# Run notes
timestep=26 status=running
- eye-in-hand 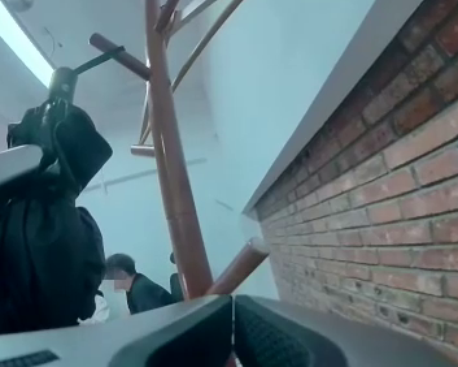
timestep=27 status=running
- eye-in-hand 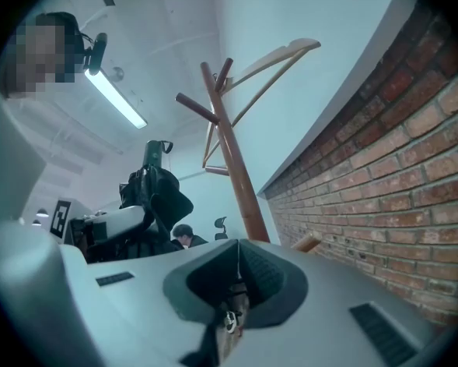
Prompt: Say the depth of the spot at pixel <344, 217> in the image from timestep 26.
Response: I'd say 58.1 cm.

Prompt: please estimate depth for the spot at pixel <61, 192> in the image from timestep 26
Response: Approximately 11.9 cm.

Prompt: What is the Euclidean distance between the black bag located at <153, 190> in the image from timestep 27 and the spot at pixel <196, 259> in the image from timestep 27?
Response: My estimate is 11.2 cm.

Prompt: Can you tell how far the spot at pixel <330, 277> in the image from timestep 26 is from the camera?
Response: 71.7 cm or so.

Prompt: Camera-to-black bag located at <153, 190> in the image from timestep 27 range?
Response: 13.8 cm, roughly.

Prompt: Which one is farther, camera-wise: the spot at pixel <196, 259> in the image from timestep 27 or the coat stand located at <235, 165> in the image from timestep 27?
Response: The coat stand located at <235, 165> in the image from timestep 27.

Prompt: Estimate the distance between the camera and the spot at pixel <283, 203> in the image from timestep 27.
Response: The depth is 116.4 cm.

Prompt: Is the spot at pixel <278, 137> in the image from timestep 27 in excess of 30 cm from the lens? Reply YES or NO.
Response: YES

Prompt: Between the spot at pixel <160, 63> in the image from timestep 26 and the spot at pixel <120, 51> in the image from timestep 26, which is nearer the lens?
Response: It's the spot at pixel <120, 51> in the image from timestep 26.

